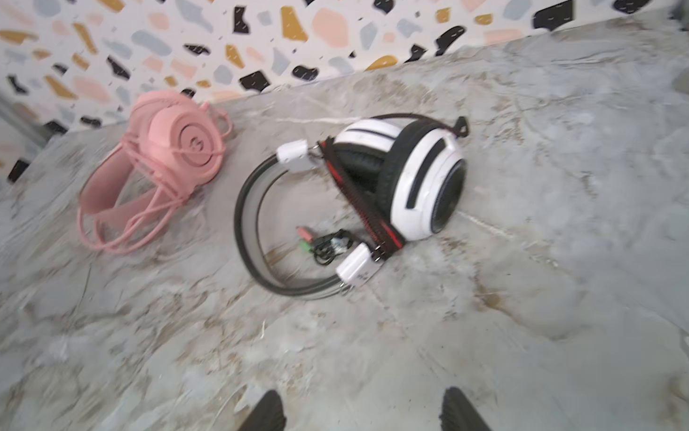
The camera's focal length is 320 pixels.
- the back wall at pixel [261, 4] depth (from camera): 51 cm
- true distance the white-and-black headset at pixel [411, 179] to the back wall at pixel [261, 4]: 42 cm
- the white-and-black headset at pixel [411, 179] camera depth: 25 cm
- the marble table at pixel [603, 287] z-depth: 24 cm
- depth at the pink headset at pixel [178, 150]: 41 cm
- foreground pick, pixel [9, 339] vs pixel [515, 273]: pixel [515, 273]
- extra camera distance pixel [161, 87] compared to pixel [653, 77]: 30 cm
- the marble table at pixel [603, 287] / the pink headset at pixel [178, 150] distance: 47 cm
